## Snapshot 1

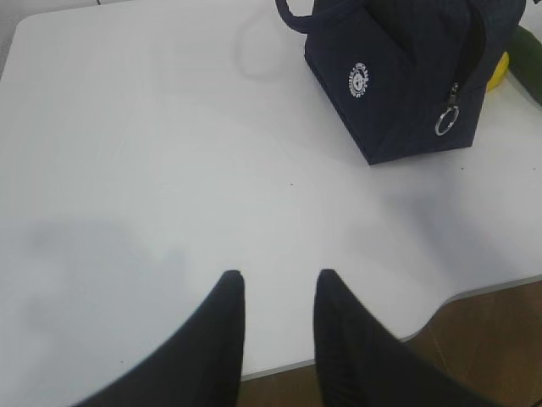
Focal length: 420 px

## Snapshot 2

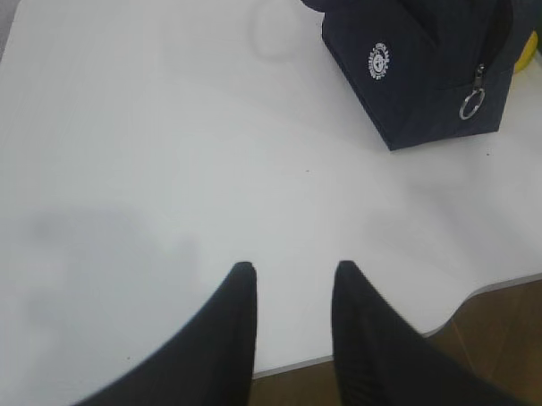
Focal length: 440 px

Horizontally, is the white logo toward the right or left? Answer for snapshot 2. right
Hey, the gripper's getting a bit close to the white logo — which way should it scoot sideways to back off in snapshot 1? left
